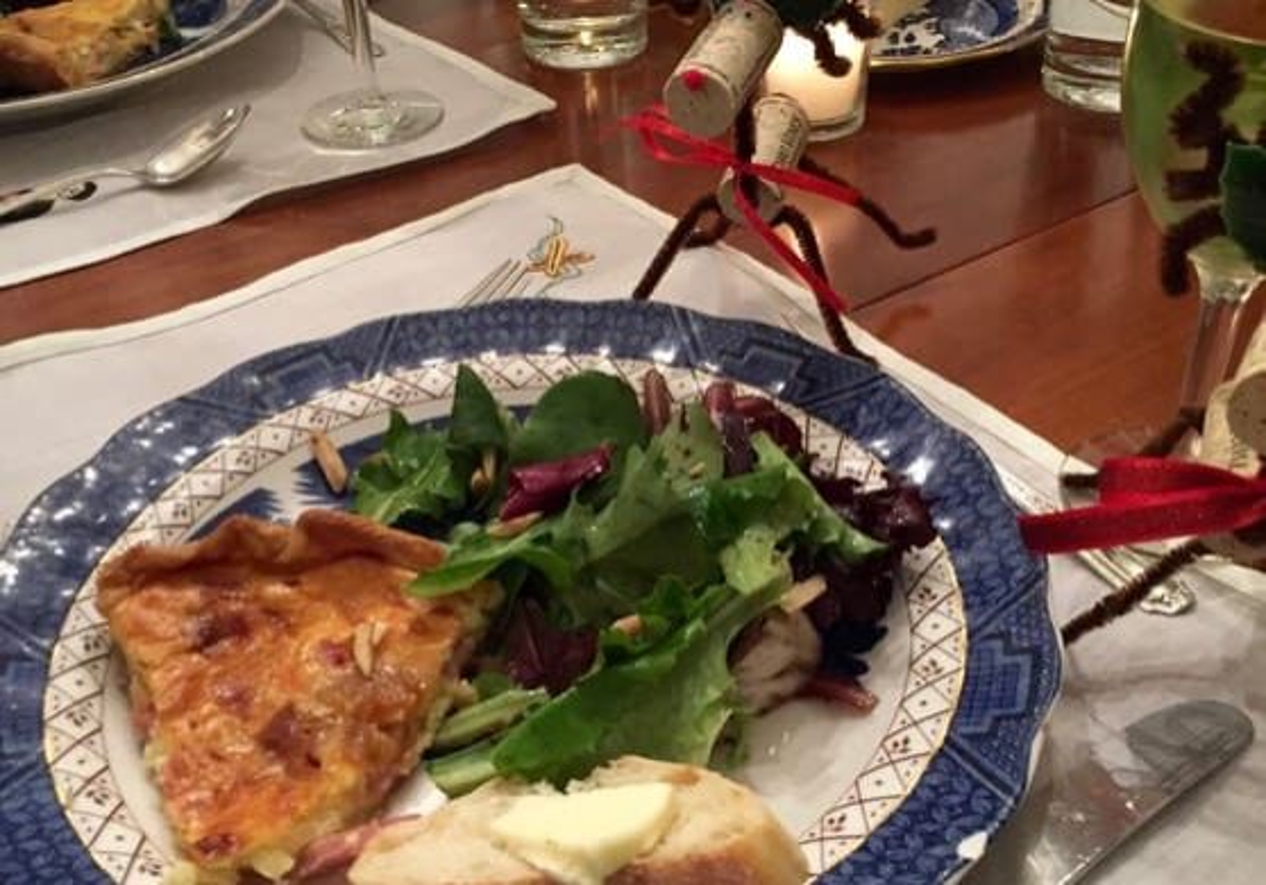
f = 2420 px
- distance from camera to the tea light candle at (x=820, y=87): 35.3 in.
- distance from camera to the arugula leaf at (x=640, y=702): 23.6 in.
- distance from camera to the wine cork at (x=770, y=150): 28.8 in.
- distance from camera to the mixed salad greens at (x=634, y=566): 25.1 in.
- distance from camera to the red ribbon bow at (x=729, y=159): 29.0 in.
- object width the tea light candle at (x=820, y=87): 1.7 in.
